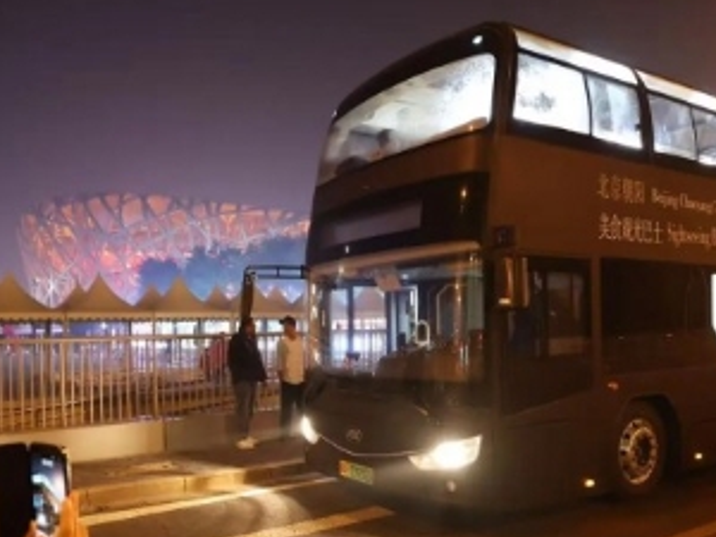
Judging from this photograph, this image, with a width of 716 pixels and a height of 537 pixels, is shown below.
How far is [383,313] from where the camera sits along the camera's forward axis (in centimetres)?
758

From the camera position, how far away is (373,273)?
24.8ft

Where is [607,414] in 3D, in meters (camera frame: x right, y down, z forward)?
(2.27, 1.35, 7.37)

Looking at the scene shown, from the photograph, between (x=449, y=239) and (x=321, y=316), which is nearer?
(x=449, y=239)

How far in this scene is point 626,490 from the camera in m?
7.59

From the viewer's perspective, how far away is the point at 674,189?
326 inches

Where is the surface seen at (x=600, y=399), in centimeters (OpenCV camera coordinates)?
(218, 120, 731)

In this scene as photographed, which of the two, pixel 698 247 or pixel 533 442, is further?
pixel 698 247

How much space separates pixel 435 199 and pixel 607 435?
2.71m

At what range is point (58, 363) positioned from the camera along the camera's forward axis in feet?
33.5

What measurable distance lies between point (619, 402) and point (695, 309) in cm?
160

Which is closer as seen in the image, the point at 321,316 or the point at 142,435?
the point at 321,316

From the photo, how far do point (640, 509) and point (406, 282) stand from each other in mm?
3064

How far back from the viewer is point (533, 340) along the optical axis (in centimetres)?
680

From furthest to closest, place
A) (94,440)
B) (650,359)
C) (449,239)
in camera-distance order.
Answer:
(94,440) > (650,359) > (449,239)

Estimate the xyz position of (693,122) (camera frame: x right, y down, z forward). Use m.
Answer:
(3.46, -1.49, 8.71)

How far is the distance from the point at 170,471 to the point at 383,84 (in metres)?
5.03

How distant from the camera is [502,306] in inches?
249

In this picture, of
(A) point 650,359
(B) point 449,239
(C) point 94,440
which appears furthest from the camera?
(C) point 94,440

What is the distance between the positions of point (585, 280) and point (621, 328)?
0.68m

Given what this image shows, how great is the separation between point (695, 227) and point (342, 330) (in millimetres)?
3779

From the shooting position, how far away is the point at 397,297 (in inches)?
294

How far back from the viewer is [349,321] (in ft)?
26.1
